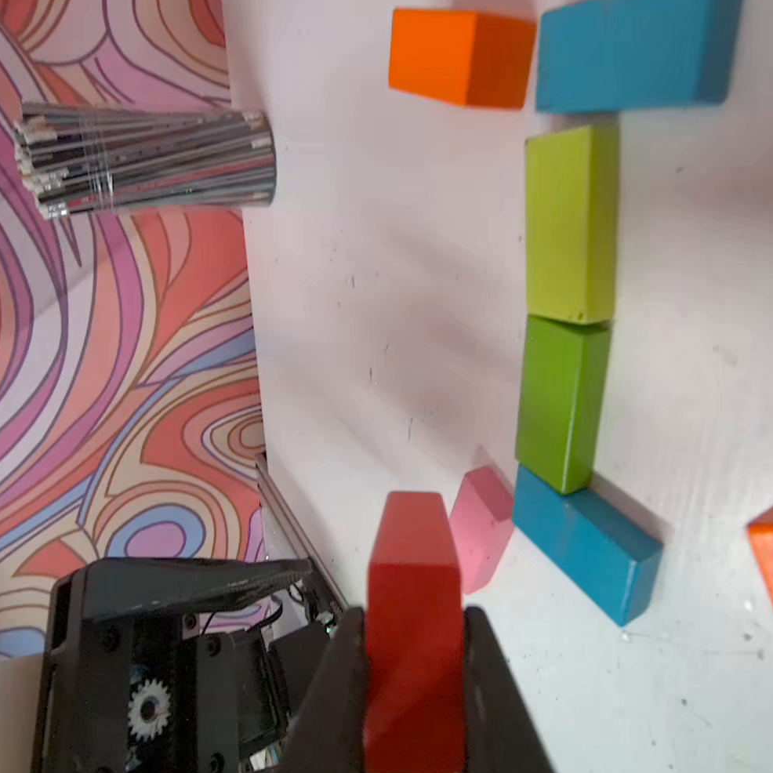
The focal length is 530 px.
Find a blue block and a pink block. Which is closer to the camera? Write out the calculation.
Blue block: pixel (640, 47), depth ≈ 14.6 cm
Pink block: pixel (483, 504), depth ≈ 24.8 cm
Compare the depths: 14.6 < 24.8
Answer: blue block
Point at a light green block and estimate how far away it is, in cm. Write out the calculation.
Position in the image: (571, 157)
Opposite edges: (527, 224), (616, 224)
Span in pixels = 616 − 527 = 89 px
True span ≈ 3.1 cm
Distance from the camera = focal length × true span ÷ span in pixels = 530 × 3.1 ÷ 89 = 18.5 cm
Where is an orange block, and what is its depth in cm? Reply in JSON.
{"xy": [462, 56], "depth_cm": 19.0}
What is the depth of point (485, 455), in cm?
26.7
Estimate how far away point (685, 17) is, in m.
0.134
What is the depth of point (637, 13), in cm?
14.5
